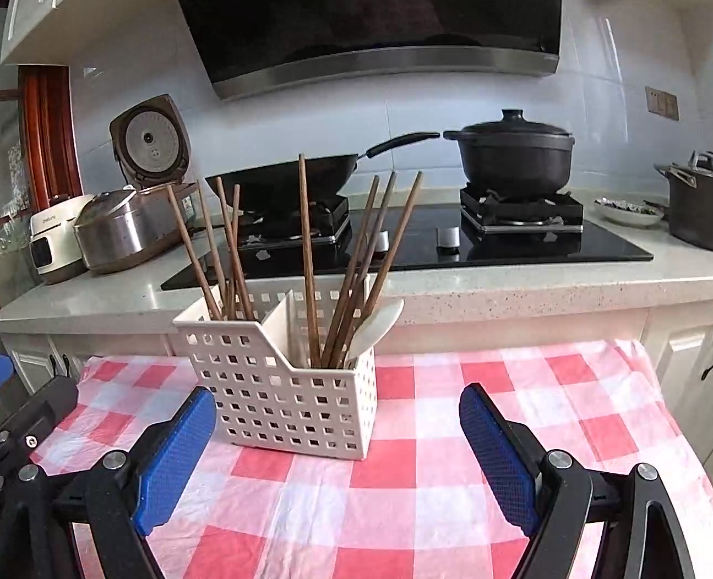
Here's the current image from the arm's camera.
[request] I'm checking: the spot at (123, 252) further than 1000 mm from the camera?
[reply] No
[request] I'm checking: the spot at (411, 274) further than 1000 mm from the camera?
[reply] No
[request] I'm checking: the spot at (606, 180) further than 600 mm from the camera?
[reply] Yes
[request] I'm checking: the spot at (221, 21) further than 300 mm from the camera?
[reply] Yes
